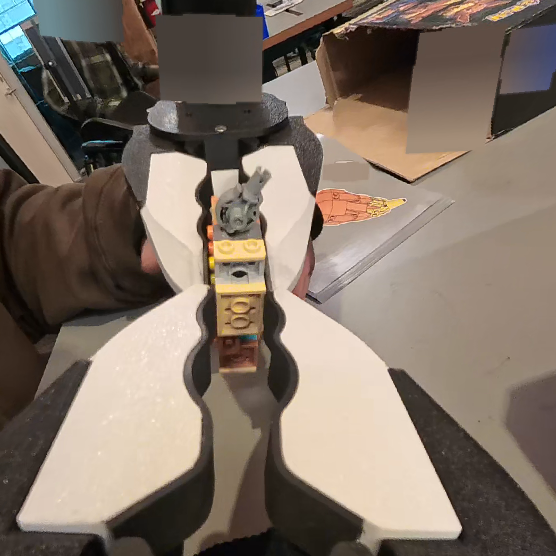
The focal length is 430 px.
- the spot at 234,361 z distance from camera: 0.153 m
- distance camera to the flat printed sheet located at 367,219: 0.338 m
- the spot at 508,434 to the spot at 181,395 straight line: 0.156 m
- the spot at 508,434 depth (from camera): 0.180 m
- the spot at 181,395 distance to camera: 0.083 m
- lens-to-spot at 282,157 distance: 0.207 m
- lens-to-spot at 352,12 distance: 4.306 m
- depth of the spot at 180,313: 0.109 m
